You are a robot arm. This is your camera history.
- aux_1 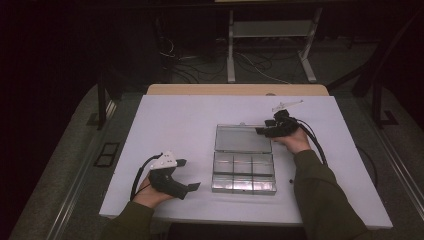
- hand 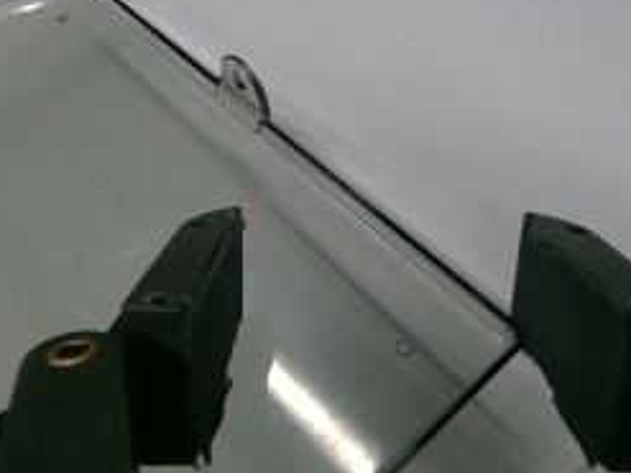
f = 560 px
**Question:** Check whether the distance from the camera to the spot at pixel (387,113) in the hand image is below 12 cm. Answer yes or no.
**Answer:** No

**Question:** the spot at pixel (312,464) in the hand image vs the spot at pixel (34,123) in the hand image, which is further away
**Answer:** The spot at pixel (34,123) in the hand image

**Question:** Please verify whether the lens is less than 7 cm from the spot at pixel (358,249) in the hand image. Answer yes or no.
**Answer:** No

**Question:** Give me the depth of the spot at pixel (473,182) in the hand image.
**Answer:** 15.0 cm

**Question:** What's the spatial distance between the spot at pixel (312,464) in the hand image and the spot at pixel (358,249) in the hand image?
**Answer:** 5.2 cm

